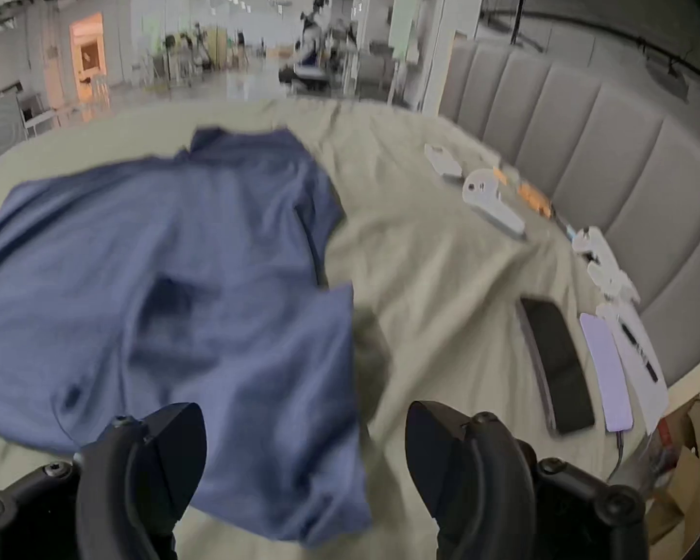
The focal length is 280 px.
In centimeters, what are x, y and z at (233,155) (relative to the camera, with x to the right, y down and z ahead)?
(-17.2, -19.3, 36.6)

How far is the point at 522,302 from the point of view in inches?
10.87

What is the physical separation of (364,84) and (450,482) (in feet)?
17.875

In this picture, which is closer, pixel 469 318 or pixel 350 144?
pixel 469 318

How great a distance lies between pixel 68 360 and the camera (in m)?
0.131

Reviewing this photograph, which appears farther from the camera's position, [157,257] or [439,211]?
[439,211]

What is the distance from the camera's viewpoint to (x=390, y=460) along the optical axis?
0.154 metres

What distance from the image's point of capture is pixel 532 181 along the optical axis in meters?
0.564

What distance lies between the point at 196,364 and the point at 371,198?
296 mm

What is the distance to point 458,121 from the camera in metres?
0.809

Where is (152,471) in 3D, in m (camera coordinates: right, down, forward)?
(-0.053, 0.054, 0.050)

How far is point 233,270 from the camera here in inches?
9.12

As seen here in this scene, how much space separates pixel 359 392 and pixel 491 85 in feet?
2.904

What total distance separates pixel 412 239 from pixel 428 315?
0.358ft

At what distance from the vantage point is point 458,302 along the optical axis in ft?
0.862

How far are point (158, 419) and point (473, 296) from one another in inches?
11.07

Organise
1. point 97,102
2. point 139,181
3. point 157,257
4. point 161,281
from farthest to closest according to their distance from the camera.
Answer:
1. point 97,102
2. point 139,181
3. point 157,257
4. point 161,281

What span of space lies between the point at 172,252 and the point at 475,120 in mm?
890

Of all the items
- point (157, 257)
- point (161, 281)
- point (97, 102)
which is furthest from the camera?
point (97, 102)

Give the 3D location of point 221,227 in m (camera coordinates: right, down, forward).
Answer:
(-0.136, -0.057, 0.270)

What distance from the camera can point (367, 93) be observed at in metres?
3.667

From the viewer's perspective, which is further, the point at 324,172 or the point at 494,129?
the point at 494,129

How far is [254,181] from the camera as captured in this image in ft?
1.127
